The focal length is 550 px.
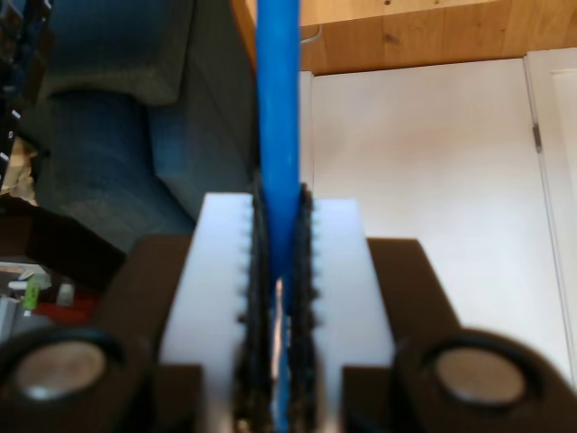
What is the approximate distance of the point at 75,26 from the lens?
1073 millimetres

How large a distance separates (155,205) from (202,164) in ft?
0.61

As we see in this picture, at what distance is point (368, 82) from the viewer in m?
1.94

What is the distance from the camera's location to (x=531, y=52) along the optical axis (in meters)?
1.85

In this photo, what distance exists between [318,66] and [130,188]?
3.581ft

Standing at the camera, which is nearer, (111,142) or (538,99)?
(111,142)

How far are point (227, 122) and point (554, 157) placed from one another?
40.17 inches

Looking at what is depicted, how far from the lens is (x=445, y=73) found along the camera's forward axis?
6.221 feet

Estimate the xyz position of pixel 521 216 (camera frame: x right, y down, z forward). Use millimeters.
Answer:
(690, 5, 1685)

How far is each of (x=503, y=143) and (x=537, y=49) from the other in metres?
0.34

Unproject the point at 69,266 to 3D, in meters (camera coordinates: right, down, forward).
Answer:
(-1.105, 0.255, 2.713)

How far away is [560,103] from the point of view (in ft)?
5.83

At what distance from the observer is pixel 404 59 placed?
187.4 cm

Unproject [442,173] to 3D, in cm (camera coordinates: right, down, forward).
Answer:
(47.5, -13.2, 177.7)

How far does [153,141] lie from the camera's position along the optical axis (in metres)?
1.14

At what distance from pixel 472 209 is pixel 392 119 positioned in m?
0.41

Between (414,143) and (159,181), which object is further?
(414,143)

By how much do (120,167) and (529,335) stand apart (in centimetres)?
121.9

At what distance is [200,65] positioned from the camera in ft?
4.25

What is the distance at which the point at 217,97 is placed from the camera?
1.42 metres
